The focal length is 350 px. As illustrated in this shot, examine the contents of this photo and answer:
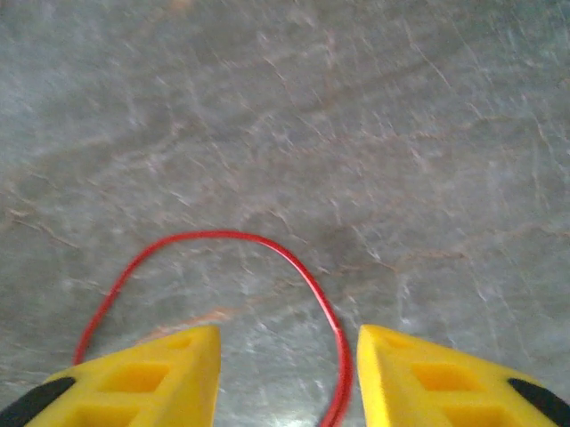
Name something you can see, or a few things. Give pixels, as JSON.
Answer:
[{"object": "red cable", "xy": [223, 236]}]

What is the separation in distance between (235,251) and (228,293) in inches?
0.80

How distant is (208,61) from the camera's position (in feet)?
0.590

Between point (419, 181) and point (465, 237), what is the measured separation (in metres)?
0.031

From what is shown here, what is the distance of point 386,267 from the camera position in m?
0.157

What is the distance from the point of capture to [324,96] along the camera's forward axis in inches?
6.63

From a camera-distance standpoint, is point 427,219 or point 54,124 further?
point 54,124

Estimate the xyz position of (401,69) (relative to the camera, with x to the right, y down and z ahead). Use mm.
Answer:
(53, -67, 163)

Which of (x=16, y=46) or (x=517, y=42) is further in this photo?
(x=16, y=46)

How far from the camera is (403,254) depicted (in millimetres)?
156

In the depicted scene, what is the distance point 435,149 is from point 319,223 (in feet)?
0.205

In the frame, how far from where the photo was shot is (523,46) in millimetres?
155

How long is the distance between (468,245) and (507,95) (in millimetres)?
70

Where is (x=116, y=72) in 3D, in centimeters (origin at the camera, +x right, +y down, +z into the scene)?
(-9.4, -7.5, 18.8)

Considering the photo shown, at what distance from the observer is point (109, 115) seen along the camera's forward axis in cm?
18.7

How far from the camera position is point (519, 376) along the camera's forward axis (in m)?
0.065

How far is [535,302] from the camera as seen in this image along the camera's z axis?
146 mm
